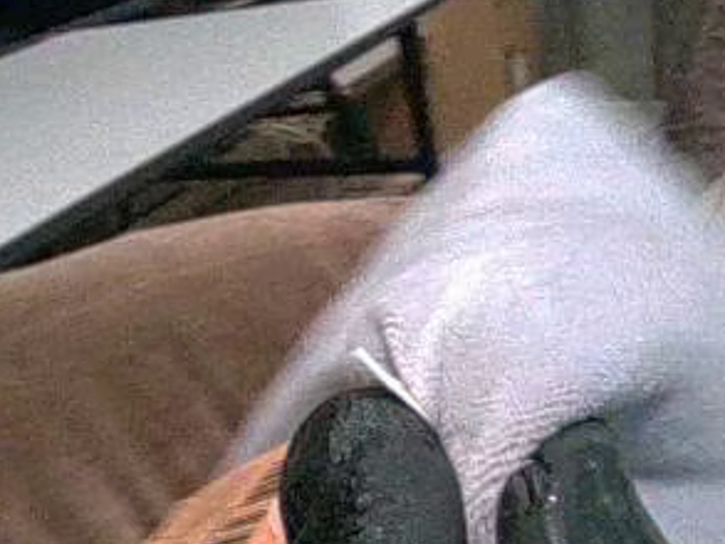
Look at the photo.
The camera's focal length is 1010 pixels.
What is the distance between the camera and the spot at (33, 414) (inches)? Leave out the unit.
21.3
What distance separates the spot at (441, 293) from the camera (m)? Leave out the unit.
0.099
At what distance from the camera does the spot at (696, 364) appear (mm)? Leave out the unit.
107
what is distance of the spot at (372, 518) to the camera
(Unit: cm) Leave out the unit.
7.1
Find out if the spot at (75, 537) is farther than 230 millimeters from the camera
Yep
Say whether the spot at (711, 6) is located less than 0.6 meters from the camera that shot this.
Nope
